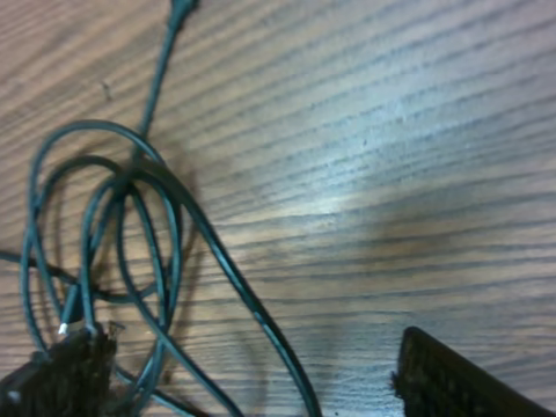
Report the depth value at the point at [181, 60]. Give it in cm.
17.8 centimeters
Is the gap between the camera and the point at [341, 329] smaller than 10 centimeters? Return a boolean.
false
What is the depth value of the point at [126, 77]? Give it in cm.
18.7 centimeters
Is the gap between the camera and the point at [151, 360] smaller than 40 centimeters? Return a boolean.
true
